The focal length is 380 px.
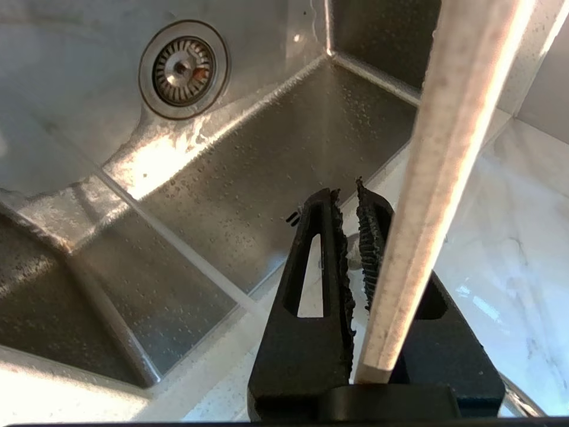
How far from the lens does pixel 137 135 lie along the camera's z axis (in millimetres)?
460

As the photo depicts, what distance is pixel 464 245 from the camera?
0.524 m

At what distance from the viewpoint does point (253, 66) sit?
0.520 metres

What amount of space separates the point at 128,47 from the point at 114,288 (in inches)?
10.33

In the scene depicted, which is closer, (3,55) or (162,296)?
(3,55)

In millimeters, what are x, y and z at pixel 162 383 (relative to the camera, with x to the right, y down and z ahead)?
(-122, 170, 388)

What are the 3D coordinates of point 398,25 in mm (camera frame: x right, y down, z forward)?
(150, -248, 491)

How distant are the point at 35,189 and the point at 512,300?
0.579 m

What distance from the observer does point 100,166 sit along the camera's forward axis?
451 mm

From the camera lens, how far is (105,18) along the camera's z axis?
1.197ft

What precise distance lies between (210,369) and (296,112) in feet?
1.179

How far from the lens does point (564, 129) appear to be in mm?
585

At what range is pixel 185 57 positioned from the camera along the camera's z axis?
0.445m

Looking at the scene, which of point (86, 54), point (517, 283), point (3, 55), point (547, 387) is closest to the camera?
point (3, 55)

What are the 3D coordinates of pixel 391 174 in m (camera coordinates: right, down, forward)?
(0.139, -0.052, 0.488)

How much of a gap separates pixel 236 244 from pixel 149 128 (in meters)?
0.173

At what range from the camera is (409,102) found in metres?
0.545

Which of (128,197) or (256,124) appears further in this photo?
(256,124)

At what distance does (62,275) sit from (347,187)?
1.127 feet

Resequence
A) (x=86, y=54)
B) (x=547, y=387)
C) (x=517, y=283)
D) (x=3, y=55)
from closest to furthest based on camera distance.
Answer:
(x=3, y=55)
(x=86, y=54)
(x=547, y=387)
(x=517, y=283)

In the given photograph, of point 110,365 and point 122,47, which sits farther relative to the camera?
point 122,47

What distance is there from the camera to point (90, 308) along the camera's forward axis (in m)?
0.412

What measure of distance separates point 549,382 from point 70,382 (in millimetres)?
492
